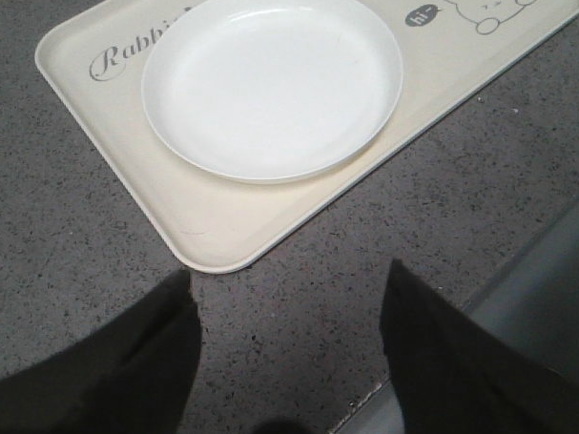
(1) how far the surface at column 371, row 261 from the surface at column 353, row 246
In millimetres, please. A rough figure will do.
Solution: 14 millimetres
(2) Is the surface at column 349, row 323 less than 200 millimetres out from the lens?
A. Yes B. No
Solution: B.
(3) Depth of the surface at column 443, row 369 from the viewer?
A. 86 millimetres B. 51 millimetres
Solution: A.
